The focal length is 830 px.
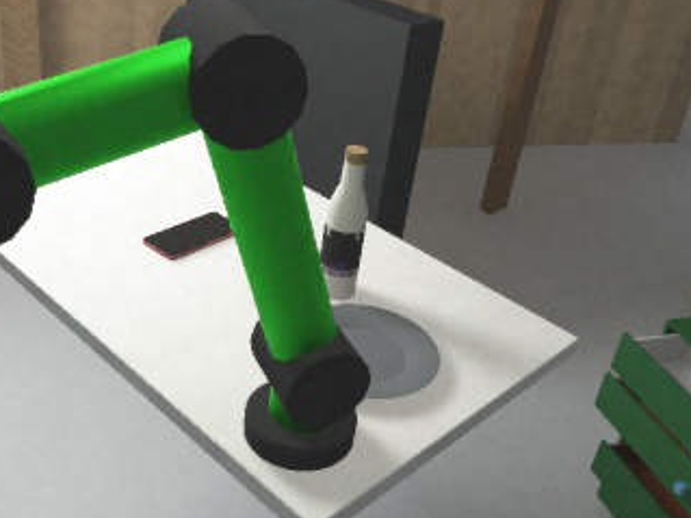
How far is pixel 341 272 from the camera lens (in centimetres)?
121.3

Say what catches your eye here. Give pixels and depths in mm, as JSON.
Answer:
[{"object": "bottle", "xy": [345, 228], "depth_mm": 1176}, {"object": "phone", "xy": [189, 237], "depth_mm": 1320}]

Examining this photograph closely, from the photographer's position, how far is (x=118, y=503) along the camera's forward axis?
2028 mm

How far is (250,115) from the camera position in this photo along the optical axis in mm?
677

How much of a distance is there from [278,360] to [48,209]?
0.653 m

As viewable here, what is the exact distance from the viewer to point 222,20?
66.8 cm

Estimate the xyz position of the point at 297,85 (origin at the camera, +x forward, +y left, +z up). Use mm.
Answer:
(682, 39, 143)

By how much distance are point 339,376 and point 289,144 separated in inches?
10.67

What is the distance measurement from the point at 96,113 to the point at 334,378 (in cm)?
39.4

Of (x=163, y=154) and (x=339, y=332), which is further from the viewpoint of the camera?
(x=163, y=154)

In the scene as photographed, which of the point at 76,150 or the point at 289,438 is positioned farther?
the point at 289,438

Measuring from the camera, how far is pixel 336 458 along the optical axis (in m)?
0.939

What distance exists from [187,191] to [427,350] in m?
0.569

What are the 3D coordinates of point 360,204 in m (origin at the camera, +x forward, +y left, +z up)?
(1.171, -0.021, 0.076)

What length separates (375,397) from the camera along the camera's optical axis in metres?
1.035

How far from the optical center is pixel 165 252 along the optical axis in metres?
1.271

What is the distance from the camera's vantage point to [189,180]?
150.9cm
